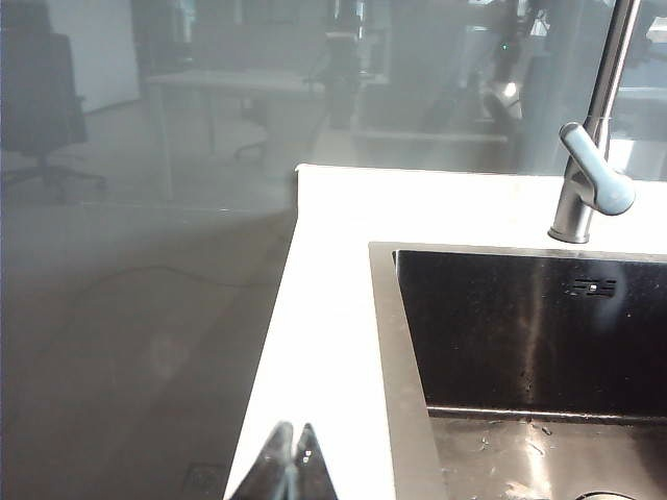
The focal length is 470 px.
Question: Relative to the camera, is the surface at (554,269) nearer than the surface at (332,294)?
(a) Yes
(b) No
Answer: b

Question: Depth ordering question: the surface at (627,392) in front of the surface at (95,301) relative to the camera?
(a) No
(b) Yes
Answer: b

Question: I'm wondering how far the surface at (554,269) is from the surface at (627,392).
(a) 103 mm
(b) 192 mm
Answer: b

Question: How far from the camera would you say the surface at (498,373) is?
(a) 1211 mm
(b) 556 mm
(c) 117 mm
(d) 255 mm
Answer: b

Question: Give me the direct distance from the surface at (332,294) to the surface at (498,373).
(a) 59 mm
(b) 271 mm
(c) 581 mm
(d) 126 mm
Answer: b

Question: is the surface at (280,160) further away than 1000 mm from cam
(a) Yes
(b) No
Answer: b

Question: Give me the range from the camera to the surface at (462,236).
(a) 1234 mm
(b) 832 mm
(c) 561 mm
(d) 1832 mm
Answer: c

